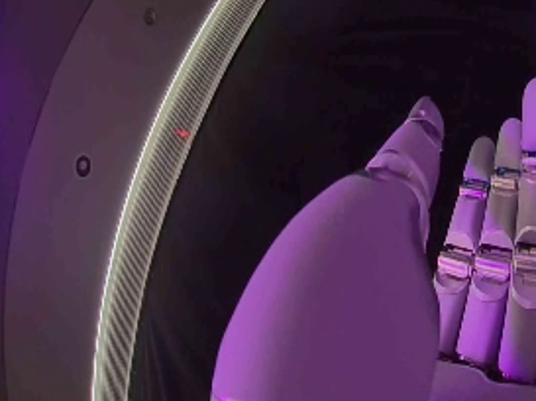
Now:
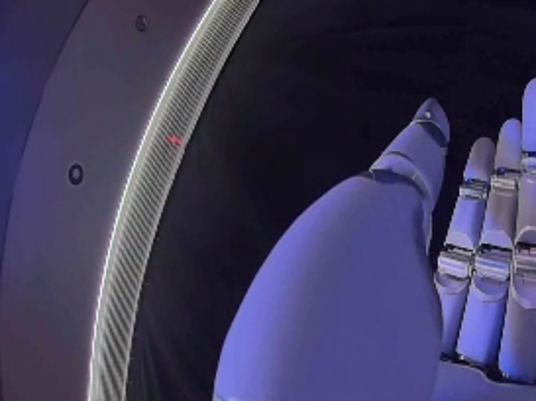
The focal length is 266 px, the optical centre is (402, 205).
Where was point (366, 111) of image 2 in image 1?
[372, 111]
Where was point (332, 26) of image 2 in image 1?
[340, 24]
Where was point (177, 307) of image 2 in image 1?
[182, 299]
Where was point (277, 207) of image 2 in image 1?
[283, 204]
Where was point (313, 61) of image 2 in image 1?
[320, 59]
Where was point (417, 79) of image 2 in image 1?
[423, 81]
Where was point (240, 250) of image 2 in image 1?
[245, 245]
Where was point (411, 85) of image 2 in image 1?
[417, 87]
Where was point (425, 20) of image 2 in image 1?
[432, 22]
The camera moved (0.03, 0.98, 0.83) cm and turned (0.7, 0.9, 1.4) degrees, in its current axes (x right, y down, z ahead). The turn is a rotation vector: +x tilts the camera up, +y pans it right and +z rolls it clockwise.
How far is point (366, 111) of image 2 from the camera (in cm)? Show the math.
In image 1: (372, 111)
Lens distortion: too large to triangulate
Depth by eye ≈ 68.4 cm
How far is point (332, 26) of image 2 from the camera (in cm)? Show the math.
In image 1: (340, 24)
Lens distortion: too large to triangulate
Depth by eye ≈ 84.2 cm
